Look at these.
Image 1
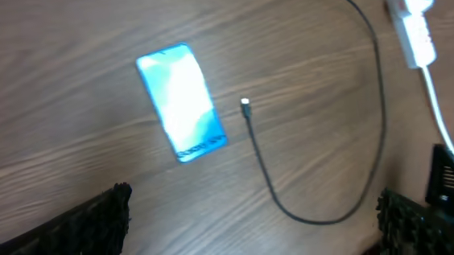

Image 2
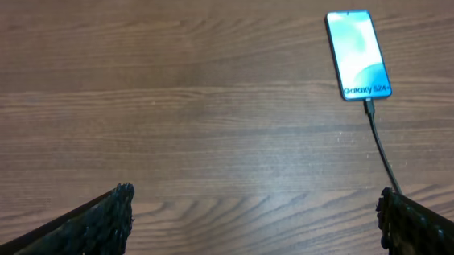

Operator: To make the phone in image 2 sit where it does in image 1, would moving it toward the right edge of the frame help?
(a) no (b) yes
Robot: a
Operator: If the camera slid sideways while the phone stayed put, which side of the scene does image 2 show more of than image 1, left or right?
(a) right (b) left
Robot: b
